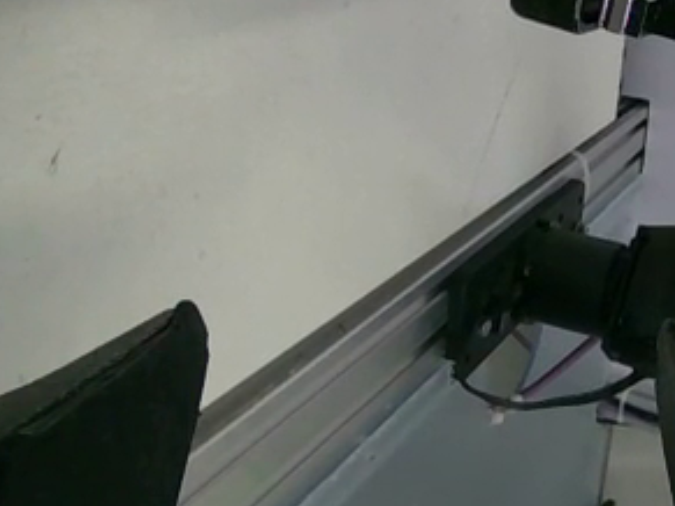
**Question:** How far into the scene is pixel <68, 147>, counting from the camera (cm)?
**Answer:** Approx. 26.5 cm

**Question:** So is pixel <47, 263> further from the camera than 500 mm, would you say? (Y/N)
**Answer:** N

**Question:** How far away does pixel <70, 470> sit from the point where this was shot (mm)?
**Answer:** Approx. 105 mm

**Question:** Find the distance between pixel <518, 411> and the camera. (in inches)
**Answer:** Approx. 26.4 in

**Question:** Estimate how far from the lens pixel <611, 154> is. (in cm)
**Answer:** Approx. 72.6 cm

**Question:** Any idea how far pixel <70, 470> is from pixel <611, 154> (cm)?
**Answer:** Approx. 67.9 cm

